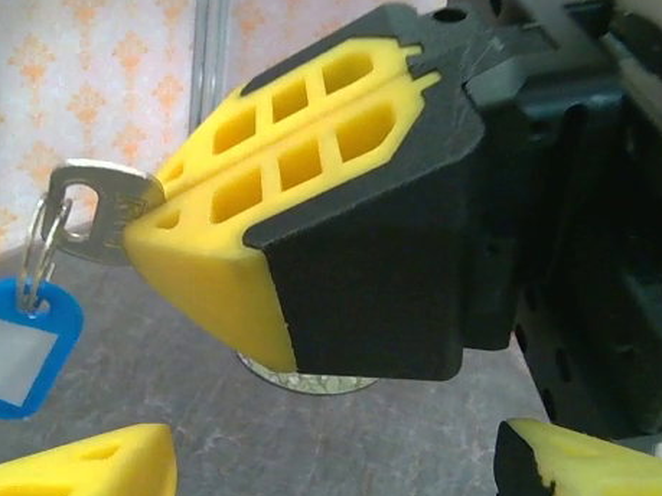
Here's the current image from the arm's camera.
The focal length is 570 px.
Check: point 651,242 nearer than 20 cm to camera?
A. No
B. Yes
B. Yes
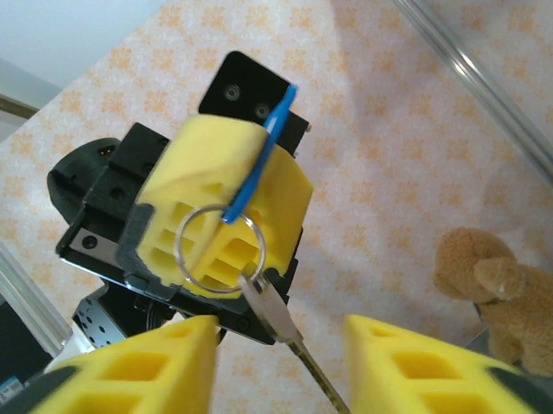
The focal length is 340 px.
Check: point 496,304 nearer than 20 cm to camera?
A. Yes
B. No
B. No
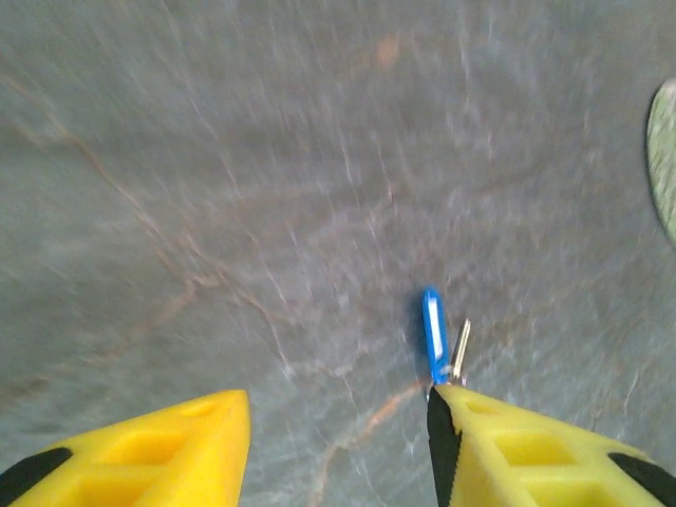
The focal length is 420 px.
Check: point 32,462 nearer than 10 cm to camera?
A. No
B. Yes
B. Yes
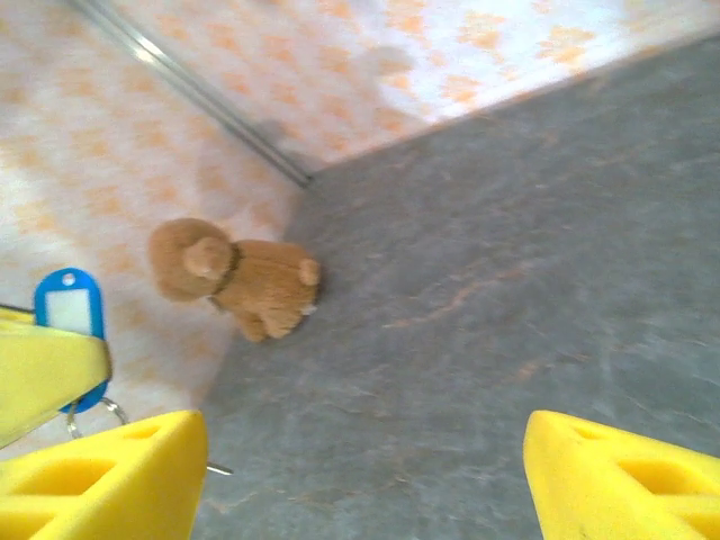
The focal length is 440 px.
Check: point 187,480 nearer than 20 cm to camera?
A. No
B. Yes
B. Yes
